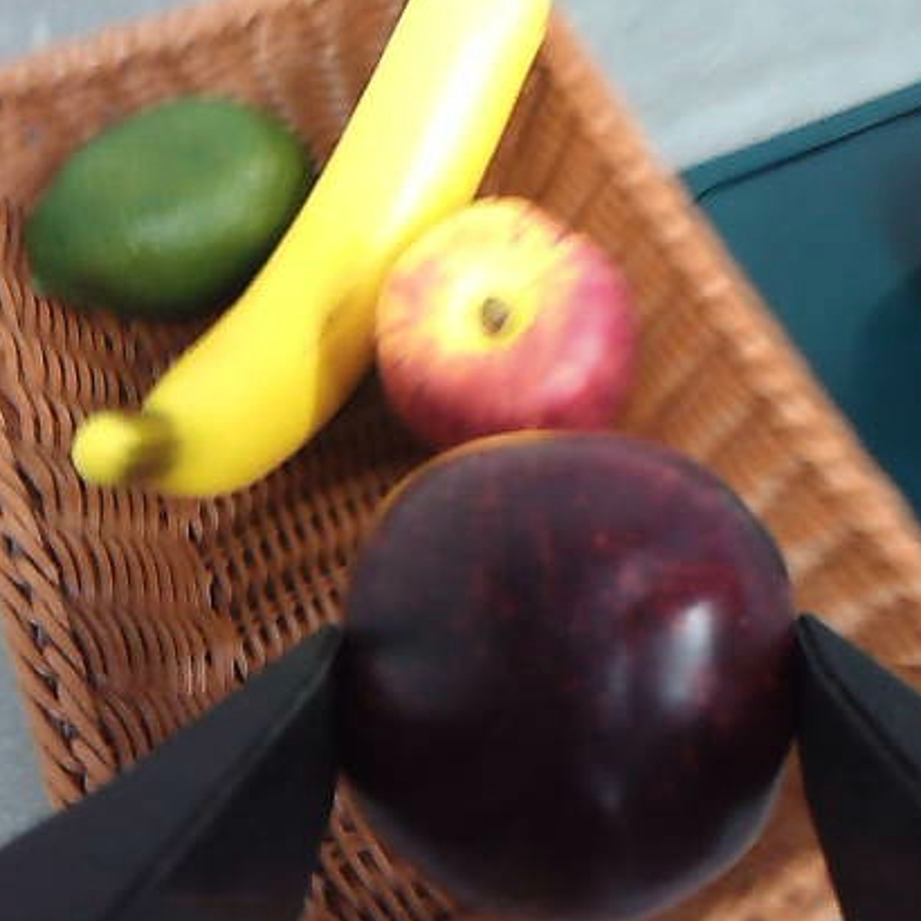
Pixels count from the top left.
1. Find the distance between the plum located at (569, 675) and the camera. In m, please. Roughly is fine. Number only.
0.10
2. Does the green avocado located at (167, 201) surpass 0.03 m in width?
Yes.
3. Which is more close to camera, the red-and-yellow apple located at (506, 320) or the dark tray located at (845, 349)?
red-and-yellow apple
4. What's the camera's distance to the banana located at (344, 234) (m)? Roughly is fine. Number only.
0.28
